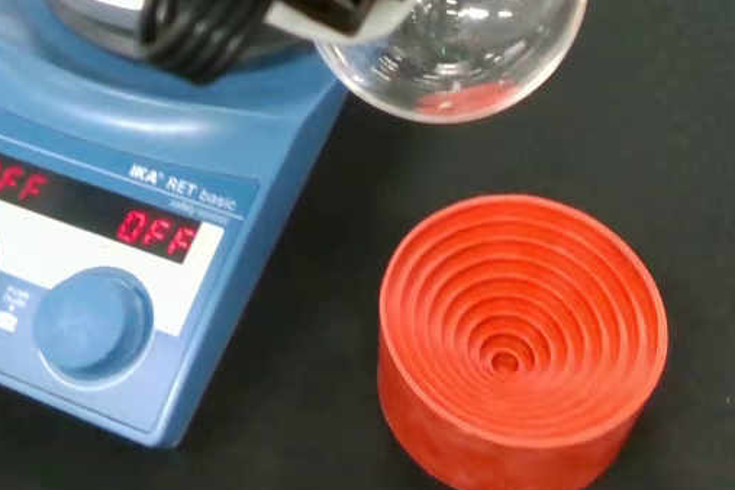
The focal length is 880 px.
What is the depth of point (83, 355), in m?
0.289
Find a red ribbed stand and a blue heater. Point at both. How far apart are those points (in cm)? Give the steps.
Red ribbed stand: pixel (524, 344), depth ≈ 33.4 cm
Blue heater: pixel (92, 251), depth ≈ 31.5 cm
Difference in the image plane ≈ 16.1 cm
Depth difference = 33.4 − 31.5 = 1.9 cm
Total distance = √(difference in the image plane² + depth difference²) = √(16.1² + 1.9²) = 16.2 cm
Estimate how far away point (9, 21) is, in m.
0.364
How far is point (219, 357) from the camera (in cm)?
32.0
